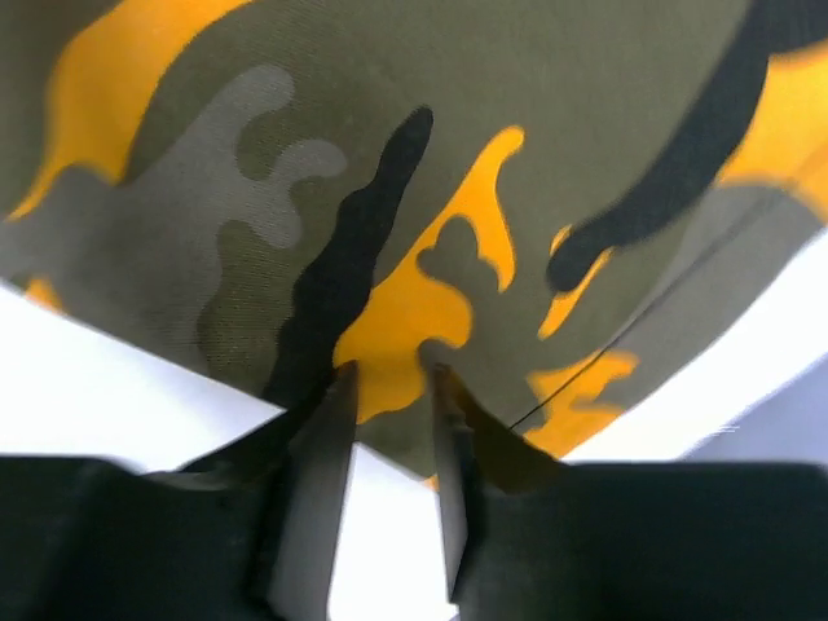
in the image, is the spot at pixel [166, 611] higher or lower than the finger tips Lower.
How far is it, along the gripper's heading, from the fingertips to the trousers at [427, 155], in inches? About 1.0 inches.
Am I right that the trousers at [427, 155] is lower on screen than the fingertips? No.
